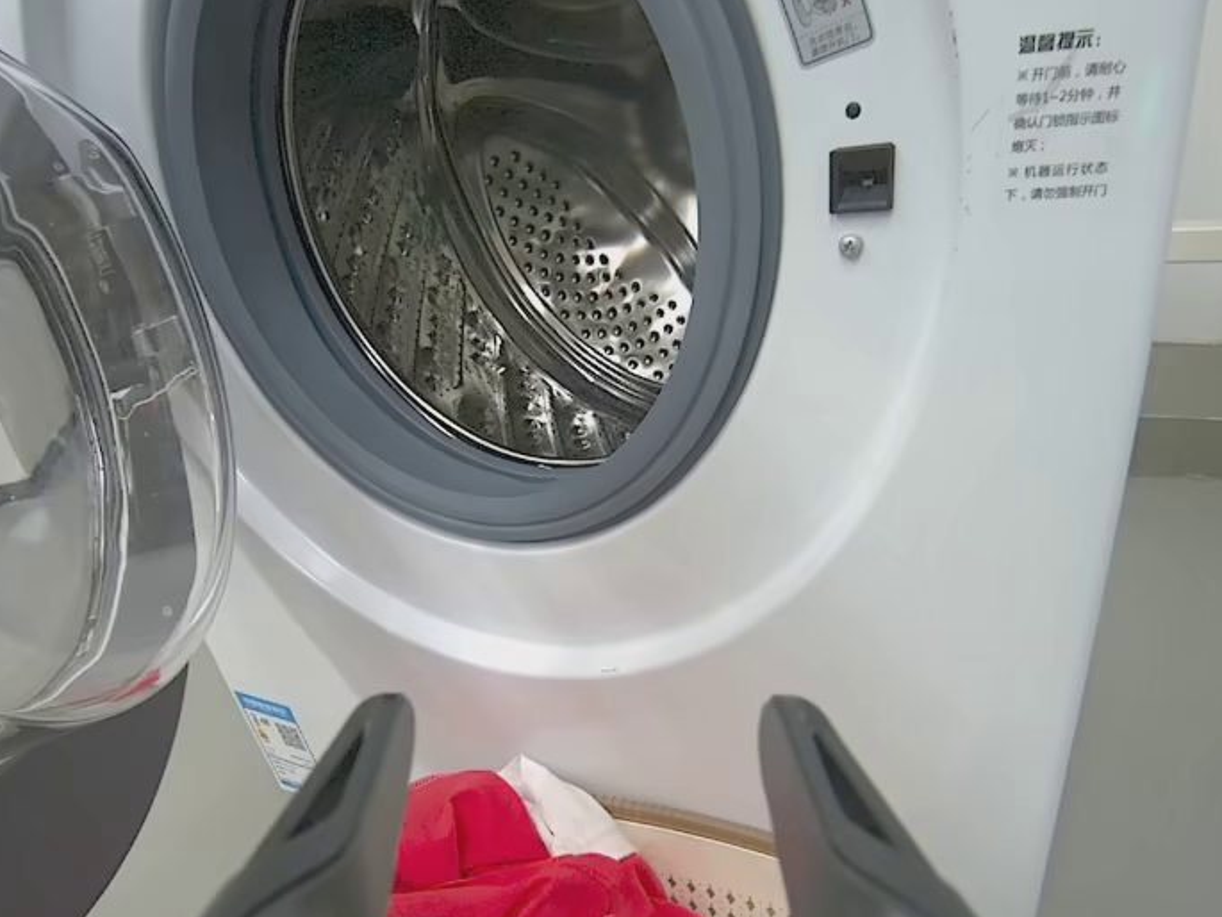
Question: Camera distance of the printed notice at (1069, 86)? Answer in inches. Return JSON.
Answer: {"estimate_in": 9.6}

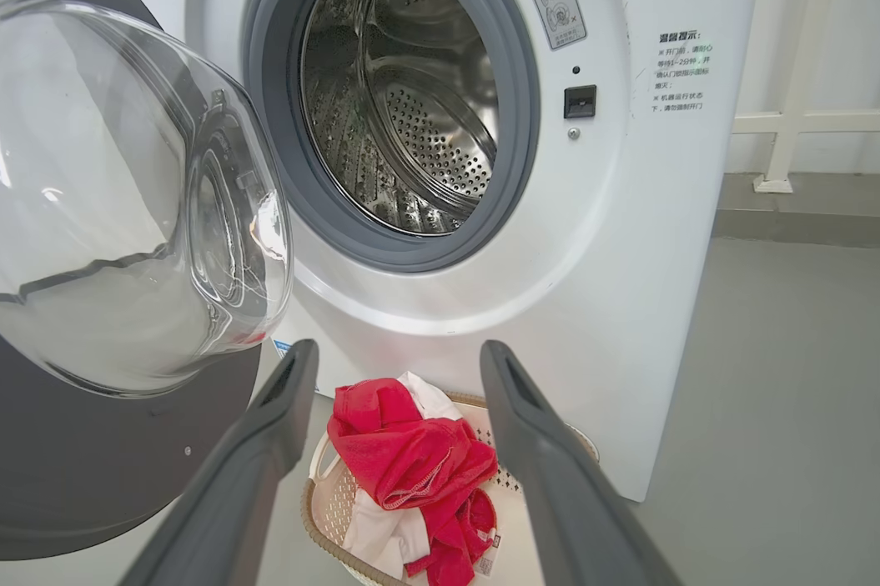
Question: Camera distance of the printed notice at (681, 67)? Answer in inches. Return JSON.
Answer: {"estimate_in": 9.5}

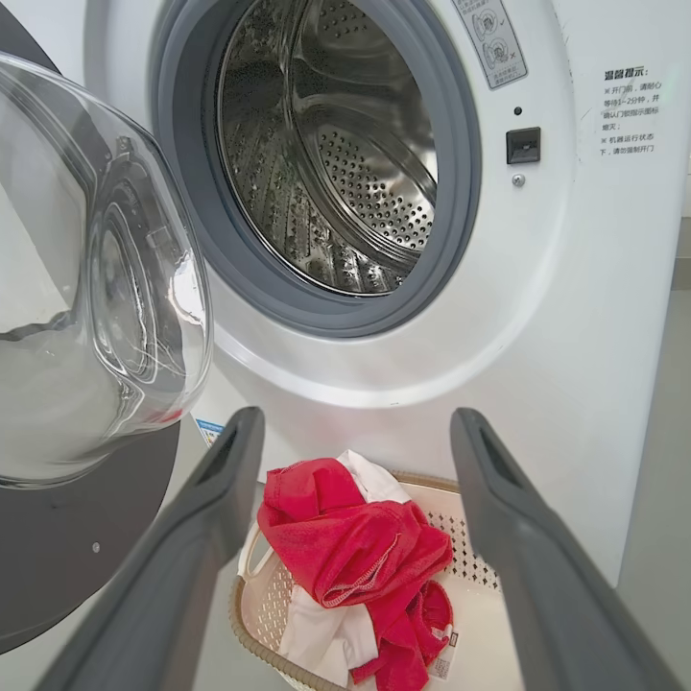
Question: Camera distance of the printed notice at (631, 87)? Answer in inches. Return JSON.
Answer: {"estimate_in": 9.9}

